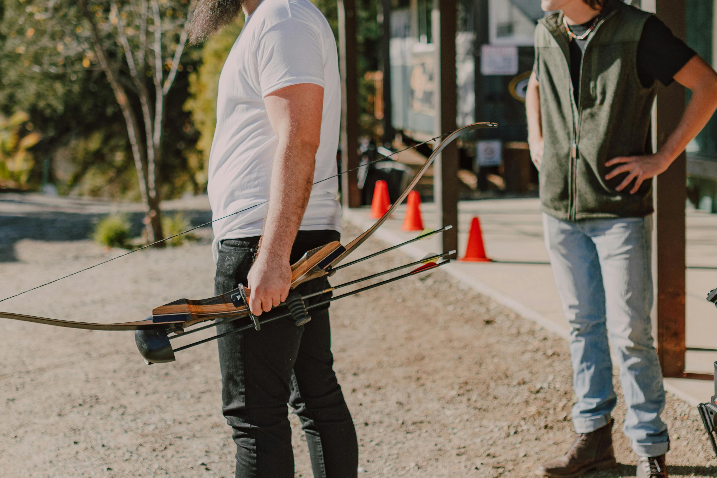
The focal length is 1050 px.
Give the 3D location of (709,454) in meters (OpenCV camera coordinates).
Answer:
(1.43, 0.88, 4.18)

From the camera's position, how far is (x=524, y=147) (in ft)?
44.9

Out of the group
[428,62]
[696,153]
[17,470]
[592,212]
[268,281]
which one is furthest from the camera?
[428,62]

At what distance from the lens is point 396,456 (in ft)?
14.4

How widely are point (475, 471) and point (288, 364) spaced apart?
1.60 metres

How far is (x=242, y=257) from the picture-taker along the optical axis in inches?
110

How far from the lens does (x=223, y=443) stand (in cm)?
465

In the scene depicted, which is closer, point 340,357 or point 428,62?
point 340,357

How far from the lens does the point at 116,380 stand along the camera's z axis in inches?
229

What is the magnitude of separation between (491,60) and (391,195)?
11.5ft

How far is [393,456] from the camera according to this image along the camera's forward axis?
441 centimetres

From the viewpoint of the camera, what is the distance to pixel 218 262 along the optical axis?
113 inches

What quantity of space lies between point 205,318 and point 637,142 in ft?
5.96

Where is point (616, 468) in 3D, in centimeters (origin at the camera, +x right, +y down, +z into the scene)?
(102, 90, 407)

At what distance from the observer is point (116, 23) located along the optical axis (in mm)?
10952

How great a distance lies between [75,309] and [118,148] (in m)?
17.2

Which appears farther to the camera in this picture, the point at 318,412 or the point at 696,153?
the point at 696,153

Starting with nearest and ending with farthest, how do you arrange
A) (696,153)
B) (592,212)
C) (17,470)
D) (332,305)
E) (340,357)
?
(592,212)
(17,470)
(340,357)
(332,305)
(696,153)

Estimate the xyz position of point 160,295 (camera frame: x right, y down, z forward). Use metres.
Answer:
(-1.50, 0.43, 8.09)

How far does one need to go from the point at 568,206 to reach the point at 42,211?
41.1 ft

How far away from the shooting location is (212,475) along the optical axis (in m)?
4.25

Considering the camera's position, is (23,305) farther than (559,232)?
Yes

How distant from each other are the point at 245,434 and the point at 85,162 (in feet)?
73.2
